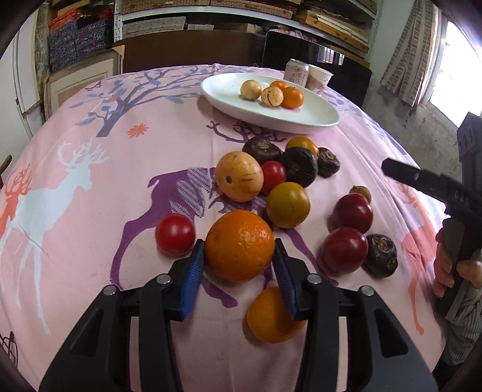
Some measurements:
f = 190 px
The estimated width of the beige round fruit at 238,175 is 4.3 cm.
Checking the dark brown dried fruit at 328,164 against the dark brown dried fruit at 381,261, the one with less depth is the dark brown dried fruit at 381,261.
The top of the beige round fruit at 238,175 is 3.7 cm above the tabletop.
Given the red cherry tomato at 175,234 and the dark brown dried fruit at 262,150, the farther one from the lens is the dark brown dried fruit.
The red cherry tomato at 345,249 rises 3.3 cm from the tabletop.
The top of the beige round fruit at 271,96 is 3.8 cm above the tabletop.
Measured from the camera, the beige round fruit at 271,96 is 27.9 cm away.
